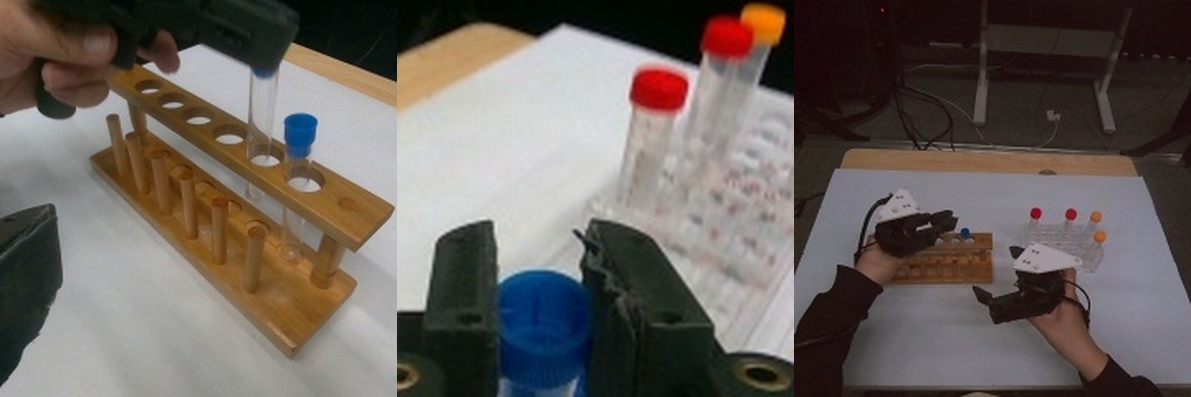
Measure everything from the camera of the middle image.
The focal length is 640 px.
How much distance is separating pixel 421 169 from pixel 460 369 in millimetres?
344

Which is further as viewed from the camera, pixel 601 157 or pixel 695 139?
pixel 601 157

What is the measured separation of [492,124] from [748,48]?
210mm

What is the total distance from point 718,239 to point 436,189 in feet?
0.617

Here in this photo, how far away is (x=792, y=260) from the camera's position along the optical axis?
1.247 feet

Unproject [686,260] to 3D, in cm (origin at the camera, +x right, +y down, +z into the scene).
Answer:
(3.4, 2.5, 25.9)

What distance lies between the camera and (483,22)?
1.374 meters

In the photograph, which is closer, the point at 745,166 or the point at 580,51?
the point at 745,166

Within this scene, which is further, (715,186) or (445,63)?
(445,63)

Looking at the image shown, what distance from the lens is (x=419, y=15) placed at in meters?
1.463

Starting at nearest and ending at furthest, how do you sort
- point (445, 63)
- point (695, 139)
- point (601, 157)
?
point (695, 139) < point (601, 157) < point (445, 63)

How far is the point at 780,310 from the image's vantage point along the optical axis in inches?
13.68

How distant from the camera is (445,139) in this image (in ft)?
1.429

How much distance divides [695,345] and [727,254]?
18.8cm

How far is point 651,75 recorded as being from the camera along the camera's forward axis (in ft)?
0.824

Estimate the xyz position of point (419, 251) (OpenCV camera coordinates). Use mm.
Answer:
(-96, 28, 337)

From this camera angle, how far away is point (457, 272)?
88 mm

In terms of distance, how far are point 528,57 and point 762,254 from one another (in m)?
0.357

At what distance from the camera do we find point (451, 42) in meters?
0.621

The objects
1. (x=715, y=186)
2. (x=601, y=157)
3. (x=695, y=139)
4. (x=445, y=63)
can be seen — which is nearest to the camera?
(x=715, y=186)

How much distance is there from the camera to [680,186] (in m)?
0.299

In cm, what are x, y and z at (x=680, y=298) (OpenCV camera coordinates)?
(1.0, 1.3, 8.3)

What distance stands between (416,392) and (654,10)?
3.512 feet
